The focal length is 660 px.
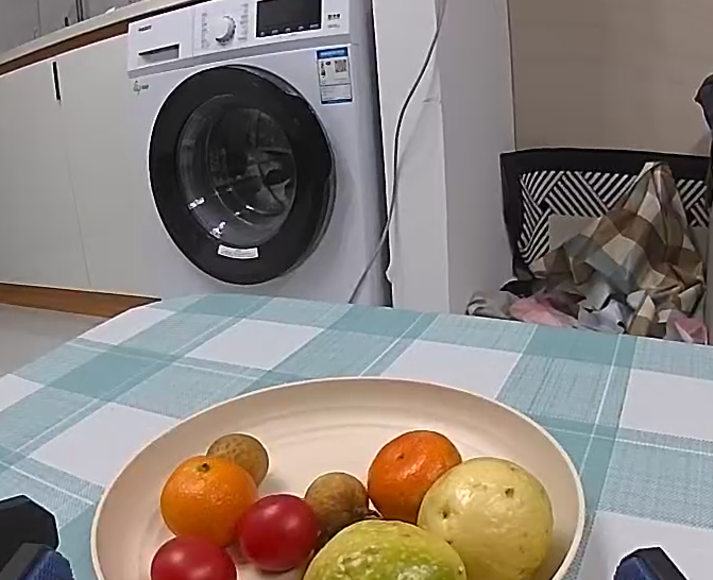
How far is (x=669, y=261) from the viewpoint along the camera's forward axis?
55.55 inches

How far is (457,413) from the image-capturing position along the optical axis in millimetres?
315

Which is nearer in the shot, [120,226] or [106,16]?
[106,16]

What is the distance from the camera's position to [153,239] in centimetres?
164.4

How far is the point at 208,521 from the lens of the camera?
23.7 cm

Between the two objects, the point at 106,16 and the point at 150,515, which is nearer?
the point at 150,515

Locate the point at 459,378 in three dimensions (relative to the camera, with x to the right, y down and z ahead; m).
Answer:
(0.063, 0.054, 0.393)

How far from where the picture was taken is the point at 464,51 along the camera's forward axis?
4.160ft

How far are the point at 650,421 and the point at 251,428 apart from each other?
21.6cm

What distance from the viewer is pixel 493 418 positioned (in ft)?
0.99

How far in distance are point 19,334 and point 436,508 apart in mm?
2003

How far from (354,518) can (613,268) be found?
1306 mm

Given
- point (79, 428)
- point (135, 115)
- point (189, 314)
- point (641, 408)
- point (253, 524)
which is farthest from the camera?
point (135, 115)

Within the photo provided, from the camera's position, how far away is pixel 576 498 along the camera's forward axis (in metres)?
0.23

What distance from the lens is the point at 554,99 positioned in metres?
1.56

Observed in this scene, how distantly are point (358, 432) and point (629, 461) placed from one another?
138mm

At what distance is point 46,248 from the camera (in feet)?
6.38

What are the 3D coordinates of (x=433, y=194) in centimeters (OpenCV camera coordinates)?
(14.6, -18.4, 124.3)

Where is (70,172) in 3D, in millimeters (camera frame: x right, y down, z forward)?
(-831, -364, 1769)

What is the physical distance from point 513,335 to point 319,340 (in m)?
0.14

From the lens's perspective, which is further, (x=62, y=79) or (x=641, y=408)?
(x=62, y=79)

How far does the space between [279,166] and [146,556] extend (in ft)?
4.49

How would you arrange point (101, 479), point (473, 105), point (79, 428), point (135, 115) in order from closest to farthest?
1. point (101, 479)
2. point (79, 428)
3. point (473, 105)
4. point (135, 115)
